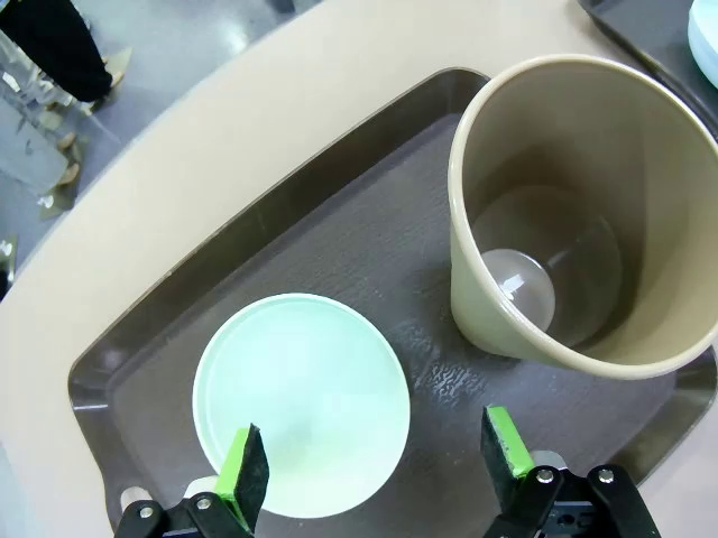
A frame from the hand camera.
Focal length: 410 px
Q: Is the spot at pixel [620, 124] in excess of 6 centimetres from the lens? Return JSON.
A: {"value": true}
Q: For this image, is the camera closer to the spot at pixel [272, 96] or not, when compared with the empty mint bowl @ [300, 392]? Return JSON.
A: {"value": false}
